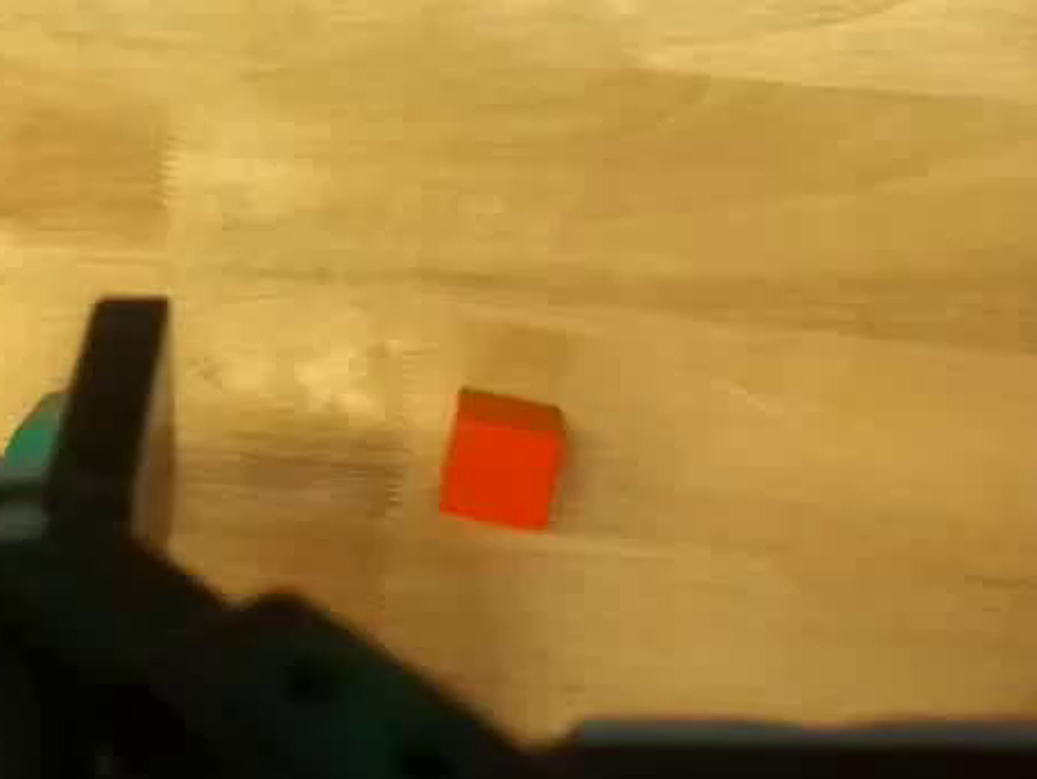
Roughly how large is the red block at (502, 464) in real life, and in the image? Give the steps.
Real size ≈ 4.0 cm
Edge pixels: (490, 527), (516, 396)
Size in pixels = √((516 - 490)² + (527 - 396)²) = 134 px
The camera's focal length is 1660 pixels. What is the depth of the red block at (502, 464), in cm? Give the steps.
Distance = focal length · real size / size in pixels = 1660 · 4.0 / 134 = 49.6 cm
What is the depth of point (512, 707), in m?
0.55
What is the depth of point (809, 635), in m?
0.53
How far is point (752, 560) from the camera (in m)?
0.53
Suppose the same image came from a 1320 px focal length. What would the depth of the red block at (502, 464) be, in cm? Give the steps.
Distance = focal length · real size / size in pixels = 1320 · 4.0 / 134 = 39.4 cm
